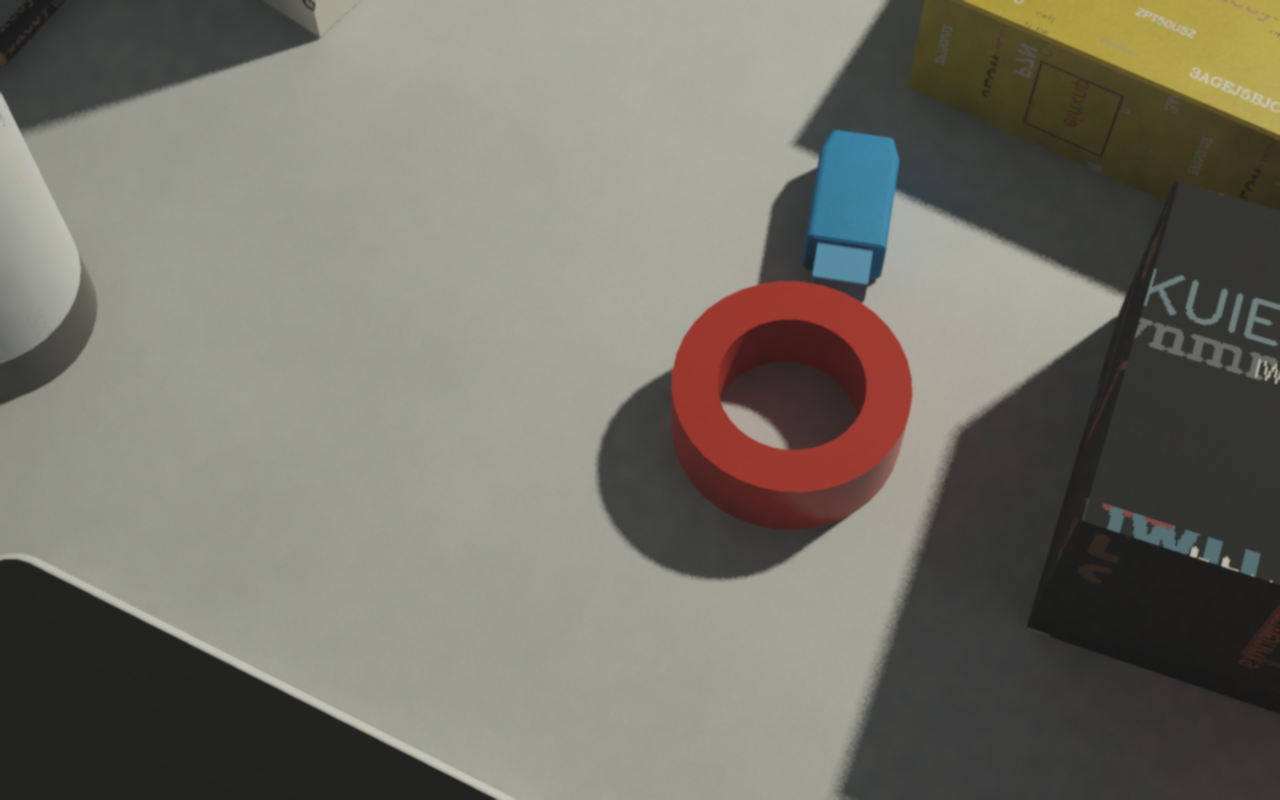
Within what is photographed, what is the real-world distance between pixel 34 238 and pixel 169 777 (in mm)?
115

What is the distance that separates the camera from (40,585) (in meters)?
0.389

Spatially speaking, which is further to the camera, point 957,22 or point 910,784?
point 957,22

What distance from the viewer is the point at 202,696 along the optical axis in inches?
14.84

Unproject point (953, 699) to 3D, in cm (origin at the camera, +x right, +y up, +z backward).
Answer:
(6.5, -6.2, -38.5)

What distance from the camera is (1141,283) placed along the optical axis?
1.254ft

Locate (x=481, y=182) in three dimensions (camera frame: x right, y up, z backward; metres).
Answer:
(-0.038, 0.052, -0.447)

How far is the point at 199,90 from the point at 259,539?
12.4cm

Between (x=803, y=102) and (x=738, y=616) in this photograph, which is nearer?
(x=738, y=616)

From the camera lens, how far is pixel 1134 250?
0.437 meters

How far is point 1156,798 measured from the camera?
37.5 centimetres

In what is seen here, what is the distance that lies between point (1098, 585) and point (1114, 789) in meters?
0.045

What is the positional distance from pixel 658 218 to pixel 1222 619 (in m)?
0.161

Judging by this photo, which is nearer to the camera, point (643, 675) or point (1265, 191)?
point (643, 675)

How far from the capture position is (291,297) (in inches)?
17.00

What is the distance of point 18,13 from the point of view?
464 millimetres

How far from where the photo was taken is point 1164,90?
413 millimetres

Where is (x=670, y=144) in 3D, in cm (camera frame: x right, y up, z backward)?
(0.7, 6.2, -45.2)

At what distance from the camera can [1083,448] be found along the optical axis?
0.395m

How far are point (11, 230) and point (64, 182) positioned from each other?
71 millimetres

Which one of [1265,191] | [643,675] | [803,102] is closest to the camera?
[643,675]

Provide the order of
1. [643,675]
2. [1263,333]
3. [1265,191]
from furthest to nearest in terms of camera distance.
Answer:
[1265,191] → [643,675] → [1263,333]

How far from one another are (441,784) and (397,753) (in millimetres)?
11
